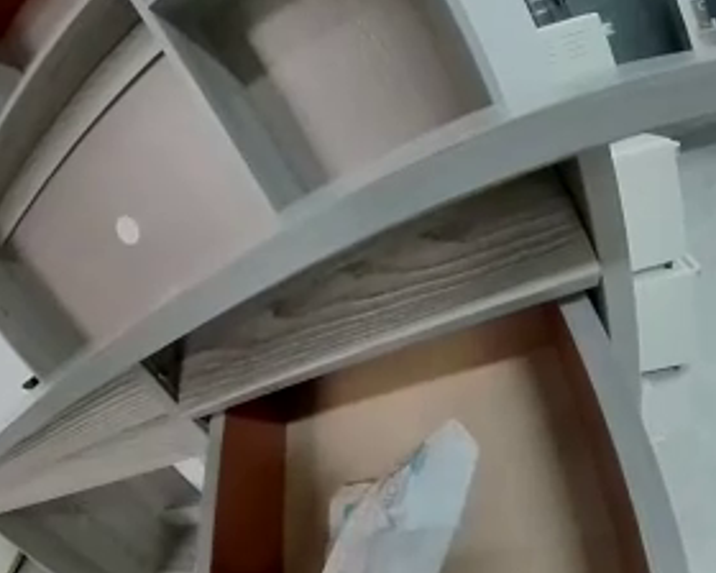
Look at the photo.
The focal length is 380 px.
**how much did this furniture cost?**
i can't tell the price of the furniture from a photo.

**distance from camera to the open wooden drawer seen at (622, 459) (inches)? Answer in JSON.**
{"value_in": 3.8}

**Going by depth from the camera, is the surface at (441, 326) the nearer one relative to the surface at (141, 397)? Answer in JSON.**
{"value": true}

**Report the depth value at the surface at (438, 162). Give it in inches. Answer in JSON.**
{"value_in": 3.3}

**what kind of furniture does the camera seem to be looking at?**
it's a grey wood-grain unit with open compartments and drawers.

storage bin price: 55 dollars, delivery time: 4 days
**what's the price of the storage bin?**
the storage bin is 55 dollars.

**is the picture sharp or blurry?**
it's rather soft and blurry, without much fine detail.

